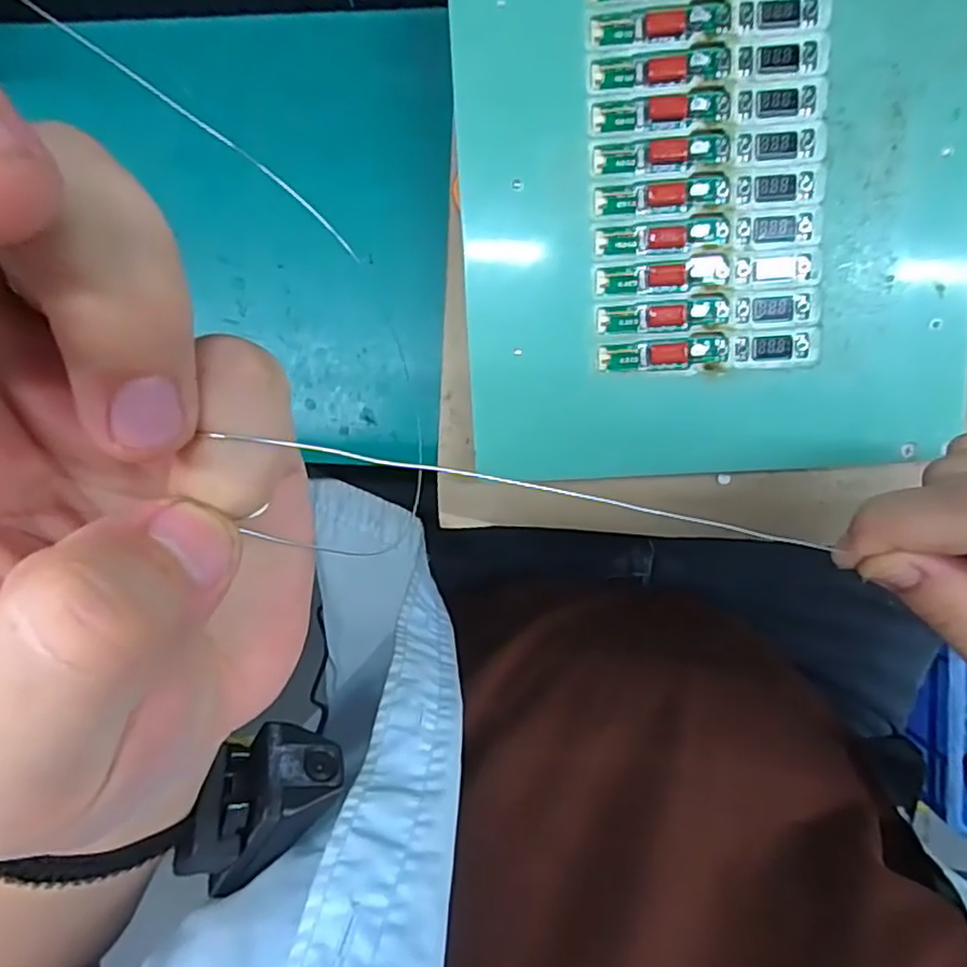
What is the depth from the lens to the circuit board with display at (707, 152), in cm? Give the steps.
Edge pixels: (591, 161), (824, 139)
Real span parallel to the image plane ≈ 10.0 cm
Apparent span = √((824 - 591)² + (161 - 139)²) = 234 px
Focal length ≈ 680 px
Distance = focal length · real span / apparent span = 680 · 10.0 / 234 = 29.1 cm
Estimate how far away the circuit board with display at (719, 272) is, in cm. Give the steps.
Edge pixels: (593, 282), (818, 263)
Real span parallel to the image plane ≈ 9.9 cm
Apparent span = √((818 - 593)² + (282 - 263)²) = 226 px
Distance = focal length · real span / apparent span = 680 · 9.9 / 226 = 29.8 cm
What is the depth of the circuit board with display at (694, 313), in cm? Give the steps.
Edge pixels: (596, 319), (817, 305)
Real span parallel to the image plane ≈ 9.7 cm
Apparent span = √((817 - 596)² + (319 - 305)²) = 221 px
Distance = focal length · real span / apparent span = 680 · 9.7 / 221 = 29.8 cm
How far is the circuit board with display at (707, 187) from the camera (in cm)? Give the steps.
Edge pixels: (592, 200), (823, 183)
Real span parallel to the image plane ≈ 10.0 cm
Apparent span = √((823 - 592)² + (200 - 183)²) = 232 px
Distance = focal length · real span / apparent span = 680 · 10.0 / 232 = 29.3 cm
